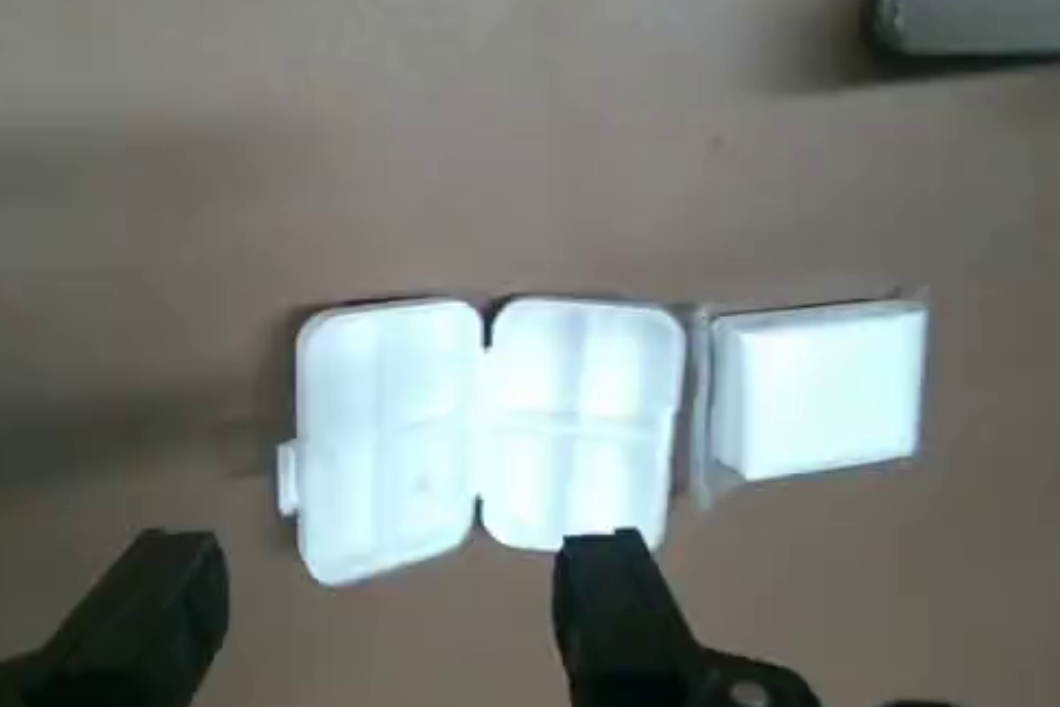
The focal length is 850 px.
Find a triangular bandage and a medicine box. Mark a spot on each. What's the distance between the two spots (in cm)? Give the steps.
Triangular bandage: pixel (816, 387), depth ≈ 36.0 cm
Medicine box: pixel (489, 433), depth ≈ 34.7 cm
Offset in the image plane ≈ 14.2 cm
Depth offset = 36.0 - 34.7 = 1.3 cm
Straight-line distance = √(offset in the image plane² + depth offset²) = √(14.2² + 1.3²) = 14.3 cm
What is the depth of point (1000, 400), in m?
0.41
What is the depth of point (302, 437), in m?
0.32
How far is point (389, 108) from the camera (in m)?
0.32
